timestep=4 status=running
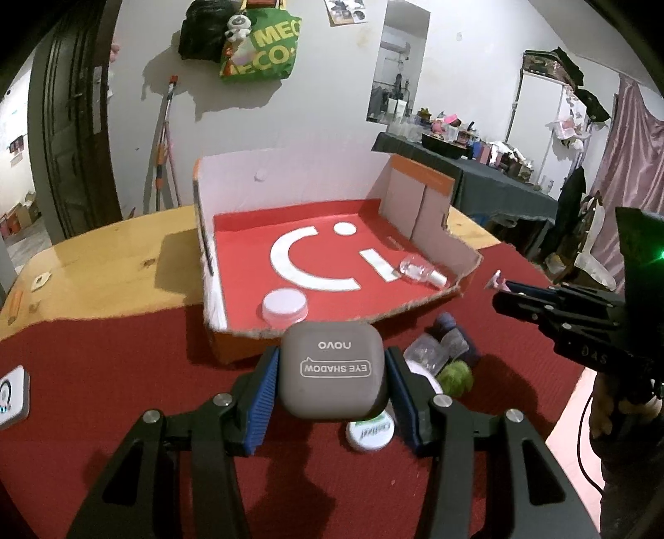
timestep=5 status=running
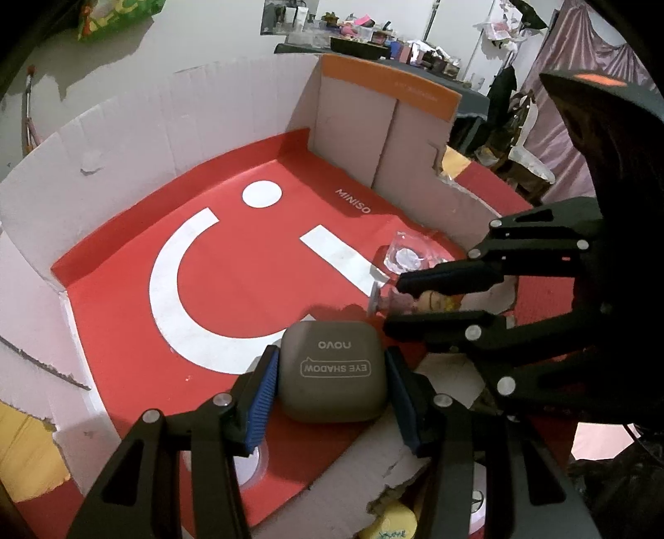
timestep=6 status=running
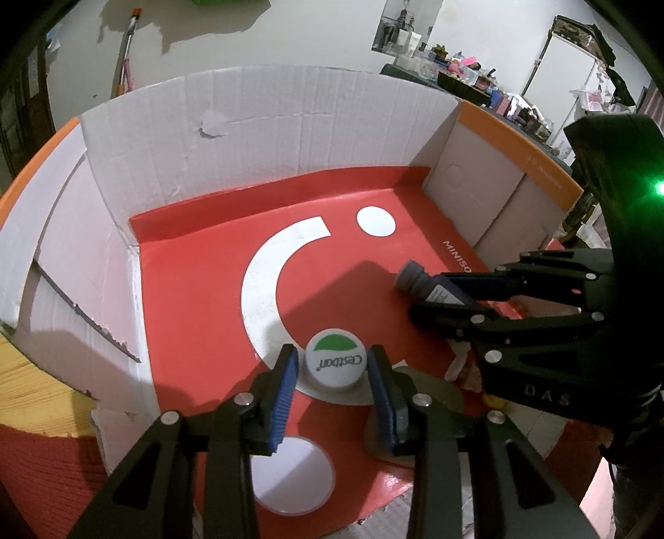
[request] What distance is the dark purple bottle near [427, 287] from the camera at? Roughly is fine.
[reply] roughly 144 millimeters
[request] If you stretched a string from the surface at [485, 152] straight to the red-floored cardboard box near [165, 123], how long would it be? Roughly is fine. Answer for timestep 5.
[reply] roughly 2703 millimeters
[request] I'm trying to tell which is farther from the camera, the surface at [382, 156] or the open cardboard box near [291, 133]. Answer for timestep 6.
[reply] the surface at [382, 156]
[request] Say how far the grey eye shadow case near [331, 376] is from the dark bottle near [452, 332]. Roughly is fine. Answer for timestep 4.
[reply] roughly 149 millimeters
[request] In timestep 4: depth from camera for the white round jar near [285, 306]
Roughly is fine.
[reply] roughly 209 millimeters
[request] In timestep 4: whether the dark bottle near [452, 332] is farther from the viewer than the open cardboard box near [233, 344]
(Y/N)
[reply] Y
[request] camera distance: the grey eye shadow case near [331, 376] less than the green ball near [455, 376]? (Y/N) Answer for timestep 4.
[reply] Y
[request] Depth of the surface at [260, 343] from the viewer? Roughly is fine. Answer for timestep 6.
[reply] roughly 129 millimeters
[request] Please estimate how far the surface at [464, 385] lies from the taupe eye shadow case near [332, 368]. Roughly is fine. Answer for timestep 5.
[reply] roughly 59 millimeters
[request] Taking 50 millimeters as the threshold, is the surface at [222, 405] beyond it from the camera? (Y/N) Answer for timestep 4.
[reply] Y
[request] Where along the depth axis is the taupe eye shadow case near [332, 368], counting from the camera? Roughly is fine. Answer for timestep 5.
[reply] roughly 104 millimeters
